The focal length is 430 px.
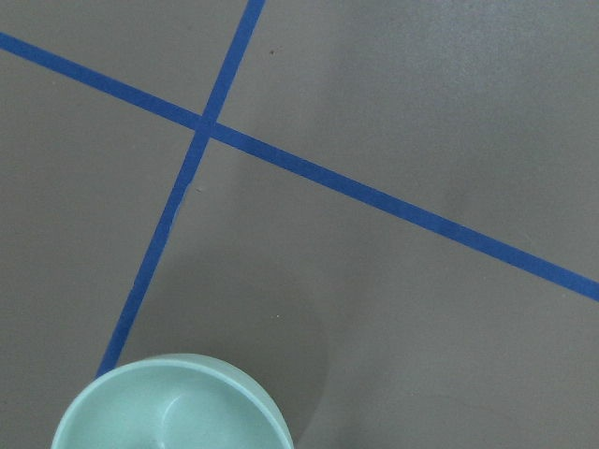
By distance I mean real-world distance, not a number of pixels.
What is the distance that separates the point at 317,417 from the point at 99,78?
0.253 m

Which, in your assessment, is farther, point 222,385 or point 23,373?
point 23,373

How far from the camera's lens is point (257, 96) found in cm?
26.3

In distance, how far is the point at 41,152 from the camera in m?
0.278

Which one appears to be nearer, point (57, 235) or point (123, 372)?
point (123, 372)

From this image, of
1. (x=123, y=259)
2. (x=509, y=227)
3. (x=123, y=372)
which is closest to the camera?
(x=123, y=372)

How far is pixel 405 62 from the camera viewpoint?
0.254 m

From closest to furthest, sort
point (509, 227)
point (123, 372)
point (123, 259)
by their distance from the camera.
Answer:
point (123, 372), point (509, 227), point (123, 259)

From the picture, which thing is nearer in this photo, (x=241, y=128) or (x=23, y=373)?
(x=241, y=128)

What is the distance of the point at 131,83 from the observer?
0.887ft

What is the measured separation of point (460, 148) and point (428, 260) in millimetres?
69

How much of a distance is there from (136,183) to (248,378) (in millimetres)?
138

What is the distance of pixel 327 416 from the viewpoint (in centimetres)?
26.8

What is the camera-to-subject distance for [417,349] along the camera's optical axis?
260mm

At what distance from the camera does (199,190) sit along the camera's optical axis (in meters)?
0.269

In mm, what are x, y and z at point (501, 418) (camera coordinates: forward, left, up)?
(257, -120, -117)

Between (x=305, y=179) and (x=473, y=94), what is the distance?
4.29 inches

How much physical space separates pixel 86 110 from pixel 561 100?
28.6 centimetres

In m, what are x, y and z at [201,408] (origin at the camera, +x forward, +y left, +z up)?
(0.264, 0.060, -0.114)

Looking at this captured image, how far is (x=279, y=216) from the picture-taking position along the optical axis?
26.5cm

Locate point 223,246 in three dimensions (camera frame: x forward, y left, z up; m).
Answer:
(0.269, 0.048, -0.015)

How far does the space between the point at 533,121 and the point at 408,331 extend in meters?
0.143

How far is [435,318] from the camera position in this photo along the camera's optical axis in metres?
0.258
